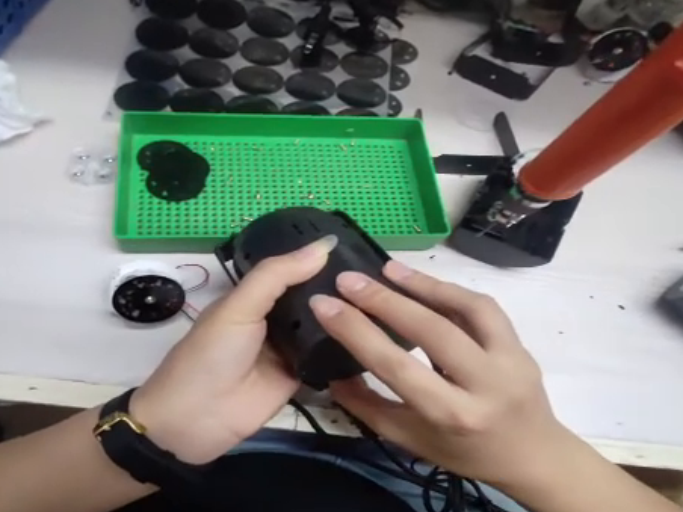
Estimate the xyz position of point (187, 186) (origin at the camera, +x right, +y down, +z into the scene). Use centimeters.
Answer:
(-12.4, -7.2, 38.5)

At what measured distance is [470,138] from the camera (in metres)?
0.49

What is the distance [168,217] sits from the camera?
36.9 centimetres

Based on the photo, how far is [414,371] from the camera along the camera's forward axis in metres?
0.18

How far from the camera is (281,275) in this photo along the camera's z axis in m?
0.22

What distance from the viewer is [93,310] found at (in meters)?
0.33

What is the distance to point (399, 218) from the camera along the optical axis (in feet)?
1.35

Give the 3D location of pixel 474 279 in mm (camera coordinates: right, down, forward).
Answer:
(104, 27, 409)

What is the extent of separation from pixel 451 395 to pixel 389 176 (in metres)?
0.29

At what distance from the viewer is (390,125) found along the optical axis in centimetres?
45.2

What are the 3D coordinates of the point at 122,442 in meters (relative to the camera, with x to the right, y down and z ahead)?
(-0.091, 0.103, 0.183)

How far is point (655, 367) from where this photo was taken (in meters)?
0.40

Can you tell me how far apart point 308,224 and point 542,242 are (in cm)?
21.4

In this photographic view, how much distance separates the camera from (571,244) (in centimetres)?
44.6
